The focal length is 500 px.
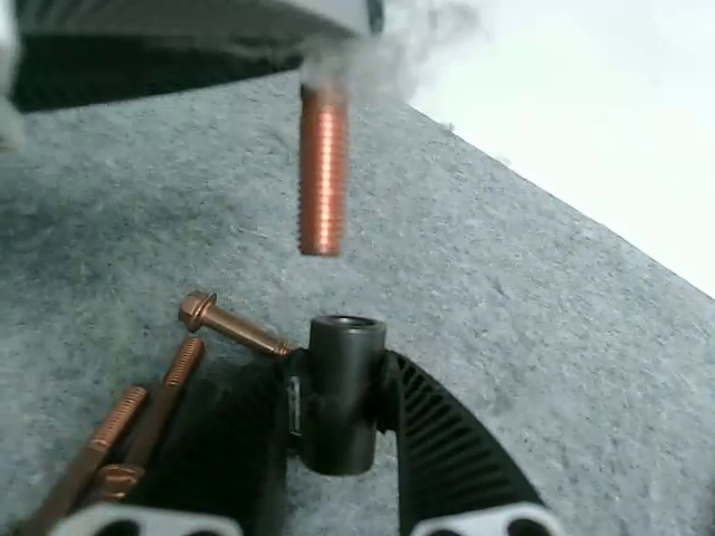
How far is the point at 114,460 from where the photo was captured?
0.172 meters

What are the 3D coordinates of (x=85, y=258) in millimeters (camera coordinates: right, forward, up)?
(-132, 234, 5)

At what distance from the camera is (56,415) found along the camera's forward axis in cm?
18.0

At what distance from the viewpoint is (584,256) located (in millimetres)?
386

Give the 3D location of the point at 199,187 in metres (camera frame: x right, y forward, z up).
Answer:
(-0.101, 0.299, 0.048)

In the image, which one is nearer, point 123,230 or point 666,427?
point 123,230

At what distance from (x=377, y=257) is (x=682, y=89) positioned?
261 millimetres

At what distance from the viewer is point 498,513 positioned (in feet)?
0.236

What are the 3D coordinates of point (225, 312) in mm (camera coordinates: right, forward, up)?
(-65, 226, -20)

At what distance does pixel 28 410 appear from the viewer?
0.178 meters

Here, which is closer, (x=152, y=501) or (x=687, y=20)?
(x=152, y=501)

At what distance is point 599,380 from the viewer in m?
0.287

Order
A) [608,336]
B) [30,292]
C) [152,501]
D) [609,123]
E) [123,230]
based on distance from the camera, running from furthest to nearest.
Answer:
[609,123]
[608,336]
[123,230]
[30,292]
[152,501]

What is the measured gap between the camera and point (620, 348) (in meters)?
0.315

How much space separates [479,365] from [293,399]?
17.6 cm

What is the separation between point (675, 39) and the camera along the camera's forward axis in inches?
14.02

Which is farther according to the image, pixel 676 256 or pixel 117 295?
pixel 676 256

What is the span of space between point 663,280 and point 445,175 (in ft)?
0.619

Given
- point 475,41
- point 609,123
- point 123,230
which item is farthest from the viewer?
point 475,41

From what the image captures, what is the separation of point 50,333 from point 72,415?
4.0 centimetres

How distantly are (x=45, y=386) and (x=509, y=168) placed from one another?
15.61 inches

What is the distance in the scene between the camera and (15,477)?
0.531ft

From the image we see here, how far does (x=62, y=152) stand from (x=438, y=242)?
0.230m
